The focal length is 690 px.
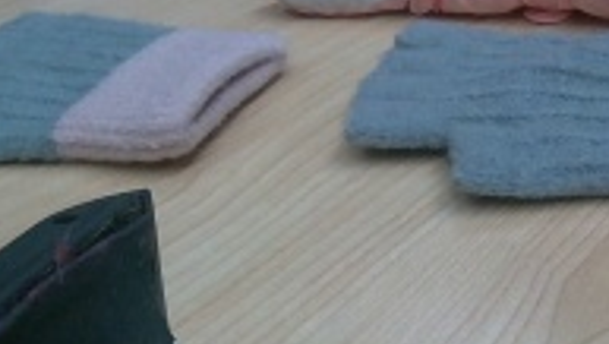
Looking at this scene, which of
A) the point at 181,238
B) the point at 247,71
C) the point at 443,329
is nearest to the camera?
the point at 443,329

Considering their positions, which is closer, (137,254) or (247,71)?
(137,254)

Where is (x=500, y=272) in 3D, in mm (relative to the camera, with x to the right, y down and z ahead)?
(52, 27, 176)

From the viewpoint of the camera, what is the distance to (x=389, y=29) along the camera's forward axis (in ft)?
1.012

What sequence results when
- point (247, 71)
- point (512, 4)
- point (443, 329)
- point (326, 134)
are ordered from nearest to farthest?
point (443, 329), point (326, 134), point (247, 71), point (512, 4)

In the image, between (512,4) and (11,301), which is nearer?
(11,301)

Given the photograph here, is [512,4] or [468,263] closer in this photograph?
[468,263]

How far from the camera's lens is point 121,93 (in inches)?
10.15

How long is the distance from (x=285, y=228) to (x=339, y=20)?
149 millimetres

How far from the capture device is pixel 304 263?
0.631 ft

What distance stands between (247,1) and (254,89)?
0.107 metres

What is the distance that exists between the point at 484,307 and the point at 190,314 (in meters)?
0.075

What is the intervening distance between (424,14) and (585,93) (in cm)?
11.5

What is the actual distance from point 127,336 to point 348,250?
0.112 meters

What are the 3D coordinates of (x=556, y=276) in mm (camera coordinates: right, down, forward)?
(66, 27, 170)

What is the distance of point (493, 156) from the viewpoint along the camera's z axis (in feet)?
0.653

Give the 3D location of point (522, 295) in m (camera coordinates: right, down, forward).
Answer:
(0.055, 0.031, 0.167)

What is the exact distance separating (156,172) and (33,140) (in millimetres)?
45

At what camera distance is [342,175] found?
0.223 m

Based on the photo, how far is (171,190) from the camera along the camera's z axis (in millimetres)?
232

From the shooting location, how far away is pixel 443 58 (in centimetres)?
25.7

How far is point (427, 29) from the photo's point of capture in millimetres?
279

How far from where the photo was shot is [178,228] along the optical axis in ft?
0.704
